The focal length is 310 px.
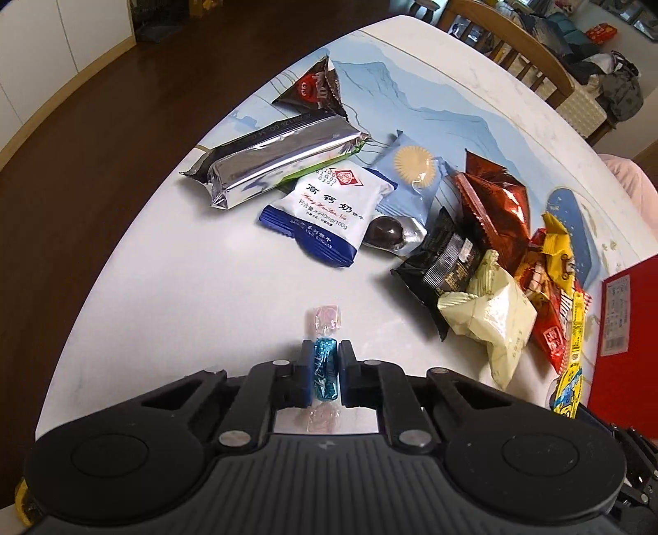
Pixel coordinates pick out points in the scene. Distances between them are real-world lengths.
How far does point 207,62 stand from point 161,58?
0.285 meters

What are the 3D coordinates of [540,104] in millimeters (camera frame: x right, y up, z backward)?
(380, 301, -384)

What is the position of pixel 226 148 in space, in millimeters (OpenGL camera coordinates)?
(-63, 81, -179)

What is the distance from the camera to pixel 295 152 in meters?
0.179

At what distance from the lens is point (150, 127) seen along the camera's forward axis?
1.012 m

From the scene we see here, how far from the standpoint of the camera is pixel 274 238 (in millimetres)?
192

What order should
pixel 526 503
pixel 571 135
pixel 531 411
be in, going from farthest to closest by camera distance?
1. pixel 571 135
2. pixel 531 411
3. pixel 526 503

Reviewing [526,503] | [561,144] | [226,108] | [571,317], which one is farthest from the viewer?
[226,108]

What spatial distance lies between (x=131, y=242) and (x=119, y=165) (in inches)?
42.77

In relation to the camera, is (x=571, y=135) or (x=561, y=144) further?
(x=571, y=135)

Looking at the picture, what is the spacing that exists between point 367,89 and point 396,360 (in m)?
0.251

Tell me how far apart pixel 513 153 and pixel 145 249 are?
37.9 cm

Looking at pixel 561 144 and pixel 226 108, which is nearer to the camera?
pixel 561 144

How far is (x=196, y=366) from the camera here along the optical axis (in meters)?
0.158

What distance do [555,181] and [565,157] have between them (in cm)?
9.5

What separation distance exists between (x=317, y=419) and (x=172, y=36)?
202.5cm

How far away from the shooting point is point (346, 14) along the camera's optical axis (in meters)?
1.662

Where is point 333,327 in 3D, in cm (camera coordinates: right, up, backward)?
(0.5, -3.1, -17.8)

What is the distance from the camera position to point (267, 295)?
18.0cm

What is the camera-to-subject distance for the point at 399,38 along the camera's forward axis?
1.082ft

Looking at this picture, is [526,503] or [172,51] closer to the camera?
[526,503]

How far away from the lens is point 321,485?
0.047 meters

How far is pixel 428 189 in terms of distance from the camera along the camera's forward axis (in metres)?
0.222
